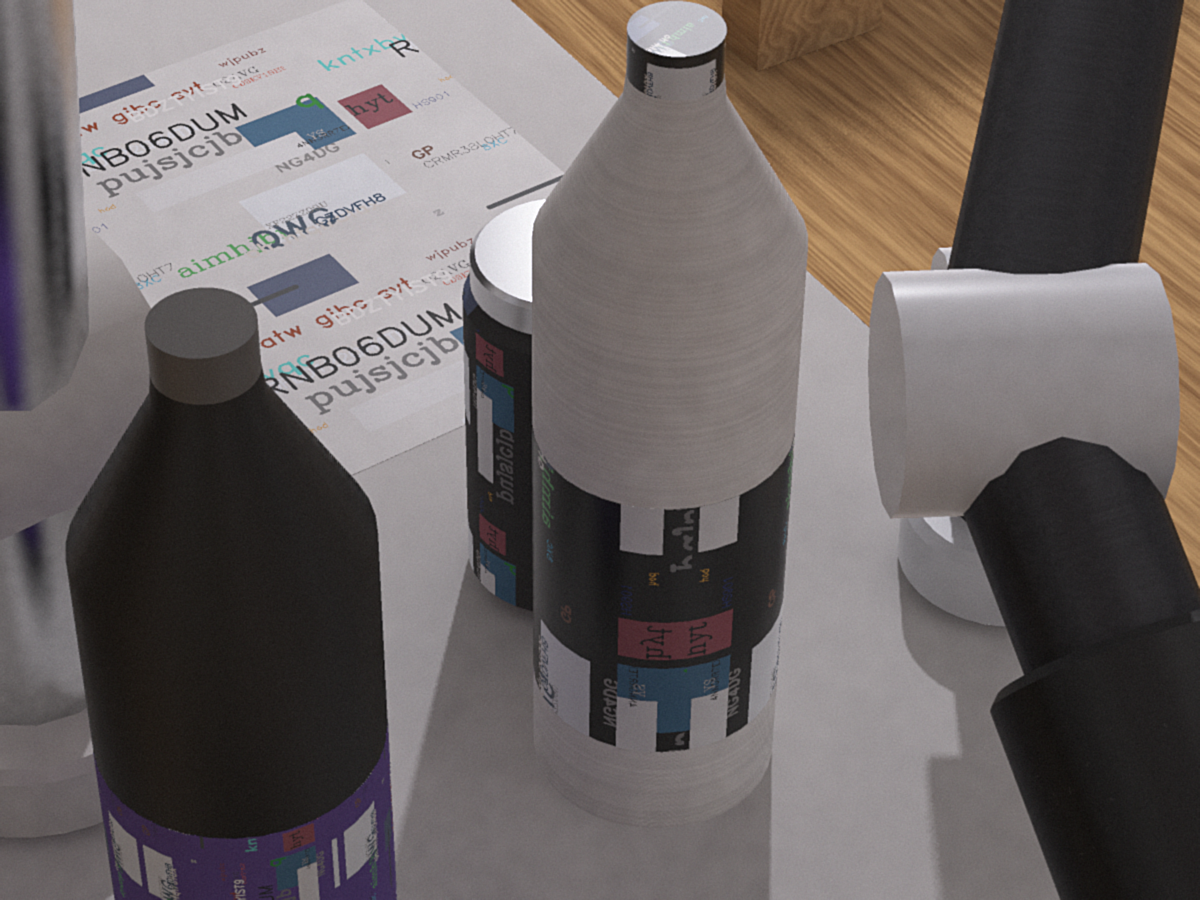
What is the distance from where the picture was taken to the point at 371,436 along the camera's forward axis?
1.242 metres

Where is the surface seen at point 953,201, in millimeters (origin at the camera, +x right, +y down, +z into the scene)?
(299, -210, 2566)

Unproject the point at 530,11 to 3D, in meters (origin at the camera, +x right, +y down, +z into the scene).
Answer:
(-0.064, -0.401, 2.776)

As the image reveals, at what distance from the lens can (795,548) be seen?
119.5cm

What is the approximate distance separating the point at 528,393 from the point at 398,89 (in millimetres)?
379

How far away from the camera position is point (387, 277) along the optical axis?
132.1cm

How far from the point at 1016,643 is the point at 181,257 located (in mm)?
666

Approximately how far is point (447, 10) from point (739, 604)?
0.542m

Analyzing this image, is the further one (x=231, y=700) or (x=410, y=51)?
(x=410, y=51)

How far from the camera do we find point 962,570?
1.146 metres

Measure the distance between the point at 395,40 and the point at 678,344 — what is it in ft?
1.840

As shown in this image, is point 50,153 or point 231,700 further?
point 50,153

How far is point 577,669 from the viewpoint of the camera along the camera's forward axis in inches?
41.18

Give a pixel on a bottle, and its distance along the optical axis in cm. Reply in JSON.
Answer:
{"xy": [663, 441], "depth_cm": 96.3}

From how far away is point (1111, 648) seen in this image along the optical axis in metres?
0.710

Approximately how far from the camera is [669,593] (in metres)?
1.008

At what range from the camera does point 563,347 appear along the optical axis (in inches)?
37.70
